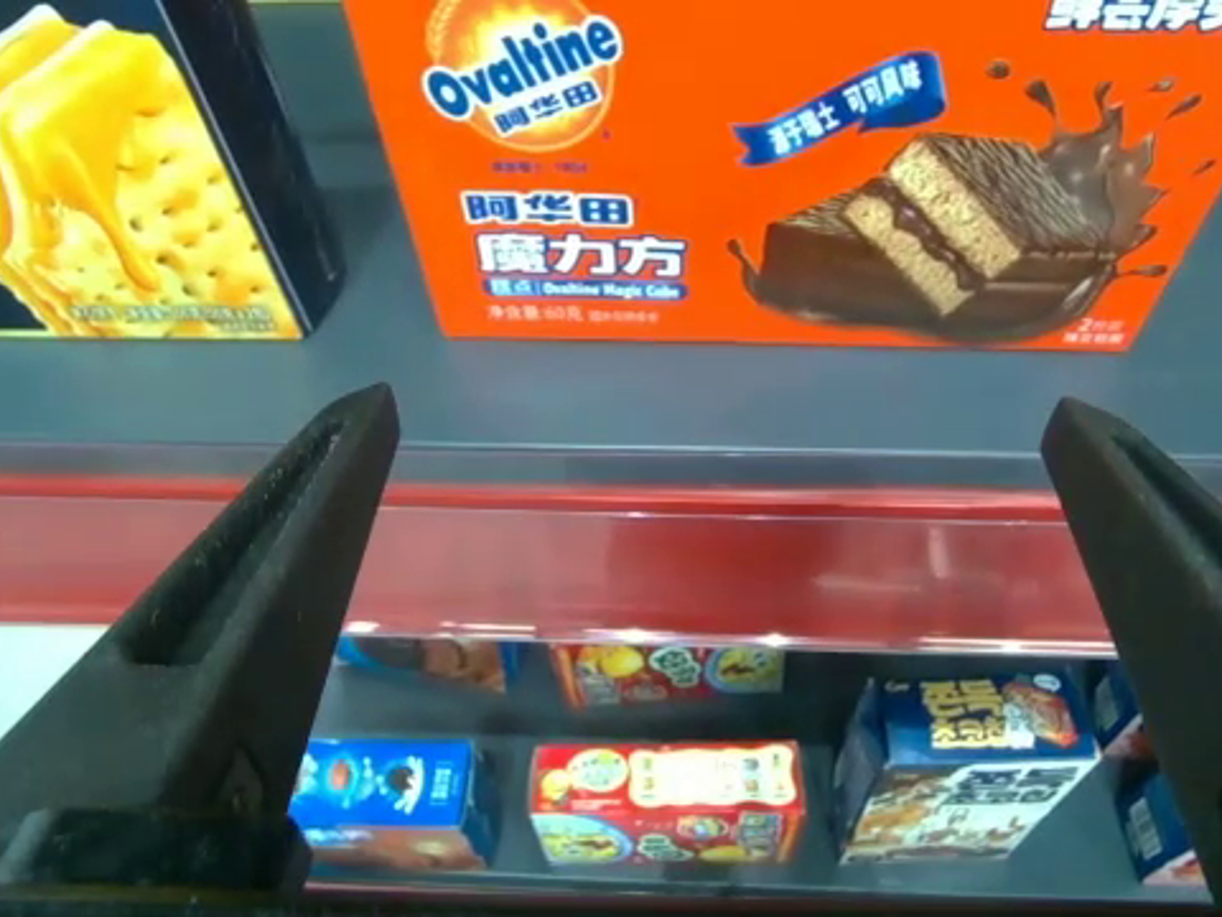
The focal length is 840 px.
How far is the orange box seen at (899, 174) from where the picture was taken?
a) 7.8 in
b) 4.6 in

a

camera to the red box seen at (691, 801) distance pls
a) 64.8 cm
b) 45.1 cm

b

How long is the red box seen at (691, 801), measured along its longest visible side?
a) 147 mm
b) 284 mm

a

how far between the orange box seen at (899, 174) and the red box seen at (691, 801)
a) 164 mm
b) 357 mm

b

